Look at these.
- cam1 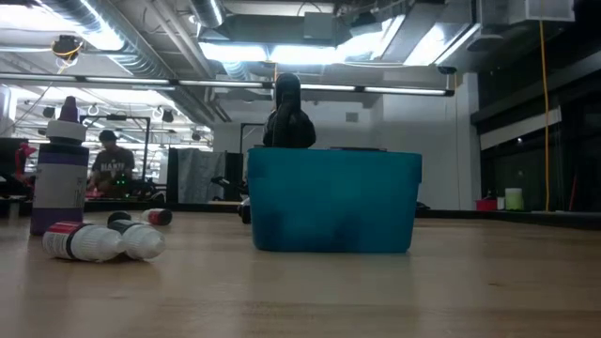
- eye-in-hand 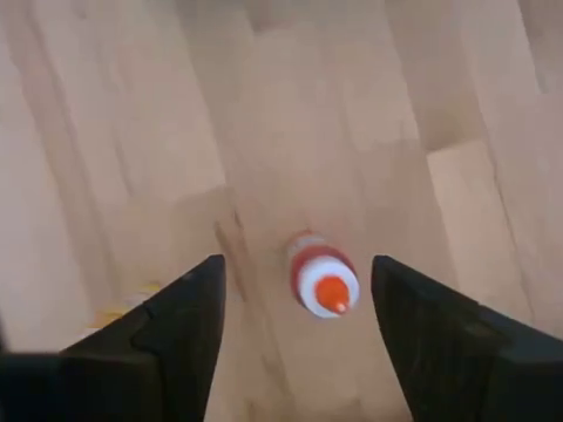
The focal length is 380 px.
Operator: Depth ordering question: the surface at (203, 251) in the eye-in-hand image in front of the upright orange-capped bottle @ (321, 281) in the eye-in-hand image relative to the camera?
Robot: No
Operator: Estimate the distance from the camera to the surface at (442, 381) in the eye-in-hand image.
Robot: The surface at (442, 381) in the eye-in-hand image lies at roughly 3 in from the camera.
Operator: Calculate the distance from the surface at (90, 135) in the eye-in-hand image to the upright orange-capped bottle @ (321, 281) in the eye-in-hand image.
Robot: The vector from the surface at (90, 135) in the eye-in-hand image to the upright orange-capped bottle @ (321, 281) in the eye-in-hand image has a length of 8 in.
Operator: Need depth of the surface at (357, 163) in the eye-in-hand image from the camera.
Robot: In camera coordinates, the surface at (357, 163) in the eye-in-hand image has a depth of 11 in.
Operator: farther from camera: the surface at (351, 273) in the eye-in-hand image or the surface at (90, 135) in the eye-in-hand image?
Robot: As for the surface at (351, 273) in the eye-in-hand image and the surface at (90, 135) in the eye-in-hand image, the farther away is the surface at (90, 135) in the eye-in-hand image.
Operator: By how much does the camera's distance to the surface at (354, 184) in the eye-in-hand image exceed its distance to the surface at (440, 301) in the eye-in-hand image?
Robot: The additional distance from the camera to the surface at (354, 184) in the eye-in-hand image, beyond the surface at (440, 301) in the eye-in-hand image, is 8 in.
